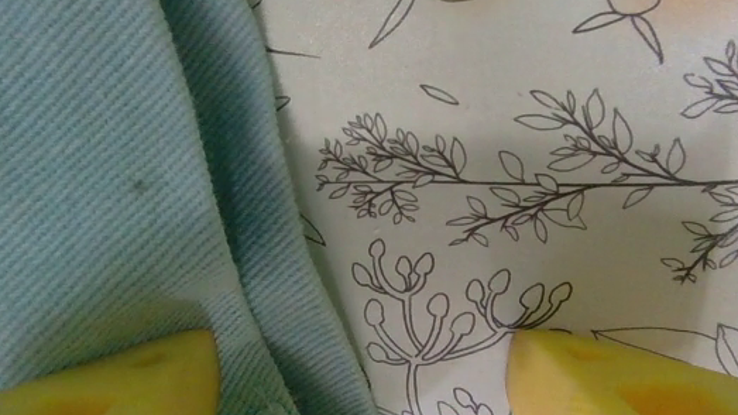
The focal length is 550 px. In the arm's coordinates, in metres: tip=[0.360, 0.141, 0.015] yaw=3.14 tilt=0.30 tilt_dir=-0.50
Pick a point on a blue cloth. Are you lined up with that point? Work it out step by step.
Blue cloth: pixel (99, 208)
Going straight down, the gripper lands at: (372, 340)
Offset right in the image ≈ -0.037 m
Offset up in the image ≈ 0.029 m
Image right, in the arm's axes = (cos(yaw), sin(yaw)) = (cos(3.14), sin(3.14)) = (-1.000, 0.002)
Image up, in the arm's axes = (-sin(yaw), cos(yaw)) = (-0.002, -1.000)
Move = offset right × image right + offset up × image up = -0.037 × (-1.000, 0.002) + 0.029 × (-0.002, -1.000) = (0.037, -0.029) m
Target = tip + move = (0.360, 0.141) + (0.037, -0.029) = (0.397, 0.112) m
Length of the move = √(0.037² + (-0.029)²) = 0.047 m
Lined up (within 0.02 m)? 0.047 ≥ 0.02, so no
